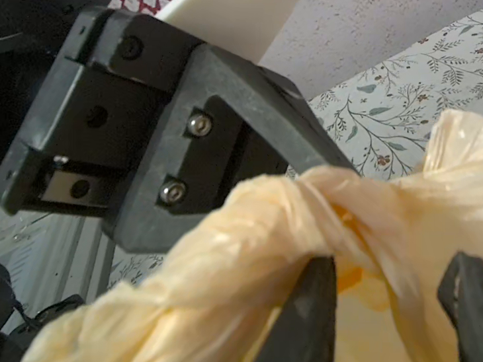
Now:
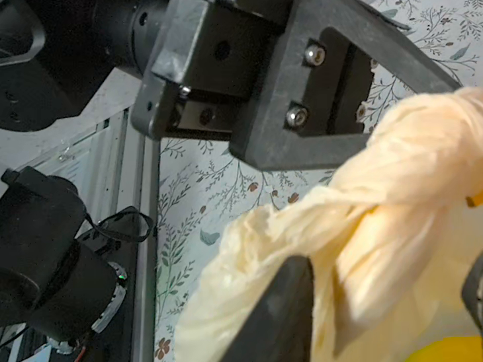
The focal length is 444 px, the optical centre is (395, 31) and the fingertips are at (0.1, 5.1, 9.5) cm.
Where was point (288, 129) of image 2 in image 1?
[160, 206]
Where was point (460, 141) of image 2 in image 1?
[273, 231]
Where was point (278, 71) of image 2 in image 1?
[158, 142]
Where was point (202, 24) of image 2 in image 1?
[73, 89]
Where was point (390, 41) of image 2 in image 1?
[274, 111]
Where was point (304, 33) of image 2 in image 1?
[189, 101]
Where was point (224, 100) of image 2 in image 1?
[102, 171]
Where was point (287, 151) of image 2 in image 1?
[155, 231]
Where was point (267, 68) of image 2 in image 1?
[149, 138]
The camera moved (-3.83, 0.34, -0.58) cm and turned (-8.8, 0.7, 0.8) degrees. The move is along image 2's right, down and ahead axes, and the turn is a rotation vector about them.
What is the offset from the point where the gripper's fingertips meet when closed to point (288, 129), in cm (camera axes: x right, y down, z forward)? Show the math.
Same point in image 1: (160, 206)
Lens distortion: small
Corrected for the turn = (160, 206) rotated by (8.8, -0.7, -0.8) degrees = (166, 135)
Parallax in x = 166 − 288 = -122 px
Pixels from centre = 166 − 395 = -229 px
Depth = (focal length × move right − pixels from centre × move ahead) / parallax = (444 × (-3.83) − (-229) × (-0.58)) / (-122) = (-1700.52 − 132.82) / (-122) = -1833.34 / (-122) = 15.0 cm
Right of the camera ≈ -3.6 cm
Down from the camera ≈ 3.1 cm
Offset = (right, down, depth) − fingertips = (-3.6, 3.1, 15.0) − (0.1, 5.1, 9.5) = (-3.7, -2.0, 5.5) cm
If I closed now, would that point be between the fingertips? no
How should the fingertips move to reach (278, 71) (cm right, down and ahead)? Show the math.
Same point in image 1: (158, 142)
Lens distortion: small
Corrected for the turn = (158, 142) rotated by (8.8, -0.7, -0.8) degrees = (158, 75)
Parallax in x = 158 − 278 = -120 px
Pixels from centre = 158 − 395 = -237 px
Depth = (focal length × move right − pixels from centre × move ahead) / parallax = (444 × (-3.83) − (-237) × (-0.58)) / (-120) = (-1700.52 − 137.46) / (-120) = -1837.98 / (-120) = 15.3 cm
Right of the camera = (x − centre x) × depth / focal length = (278 − 395) × 15.3 / 444 = -4.0 cm
Down from the camera = (y − centre y) × depth / focal length = (71 − 31) × 15.3 / 444 = 1.4 cm
Offset = (right, down, depth) − fingertips = (-4.0, 1.4, 15.3) − (0.1, 5.1, 9.5) = (-4.1, -3.7, 5.8) cm
If I closed now, would that point be between the fingertips? no
